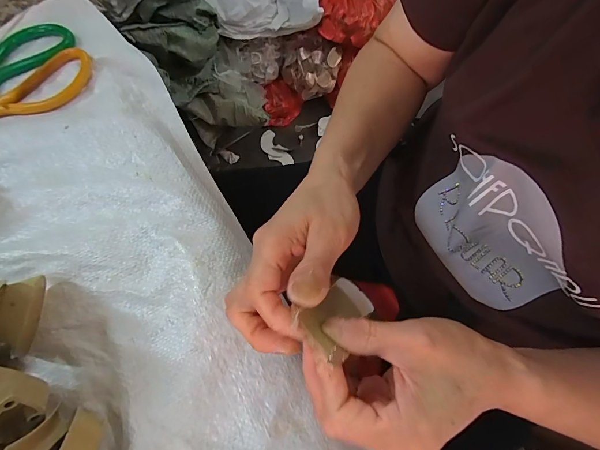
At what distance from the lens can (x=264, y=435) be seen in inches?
9.00

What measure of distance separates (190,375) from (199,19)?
2.645 ft

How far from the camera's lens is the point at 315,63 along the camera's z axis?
1.032 m

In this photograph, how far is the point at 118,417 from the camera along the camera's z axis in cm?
23.3

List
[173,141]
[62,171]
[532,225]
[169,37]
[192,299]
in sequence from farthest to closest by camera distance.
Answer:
[169,37], [173,141], [62,171], [192,299], [532,225]

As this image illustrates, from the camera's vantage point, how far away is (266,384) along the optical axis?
245 mm

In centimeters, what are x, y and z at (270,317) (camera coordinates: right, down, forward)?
(-1.6, 5.1, 18.4)

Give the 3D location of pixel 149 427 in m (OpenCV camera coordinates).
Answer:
(-0.101, 0.136, 0.224)

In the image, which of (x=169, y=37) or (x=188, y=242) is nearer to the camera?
(x=188, y=242)

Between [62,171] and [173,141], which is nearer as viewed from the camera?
[62,171]

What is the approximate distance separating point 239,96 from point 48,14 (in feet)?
2.174

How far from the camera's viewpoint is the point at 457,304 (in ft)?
1.095

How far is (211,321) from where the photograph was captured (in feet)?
0.823

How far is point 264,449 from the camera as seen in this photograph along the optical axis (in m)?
0.227

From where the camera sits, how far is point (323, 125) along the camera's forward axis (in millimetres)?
1176

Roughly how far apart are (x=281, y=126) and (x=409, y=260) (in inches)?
35.40

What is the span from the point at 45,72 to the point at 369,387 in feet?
1.349

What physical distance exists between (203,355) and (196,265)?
0.068 metres

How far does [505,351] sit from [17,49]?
1.643 feet

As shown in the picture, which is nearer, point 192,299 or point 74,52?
point 192,299

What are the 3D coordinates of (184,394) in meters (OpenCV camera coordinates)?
(-0.081, 0.119, 0.235)

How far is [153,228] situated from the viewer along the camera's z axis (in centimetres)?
28.4

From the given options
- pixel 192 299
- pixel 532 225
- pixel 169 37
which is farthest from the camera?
pixel 169 37
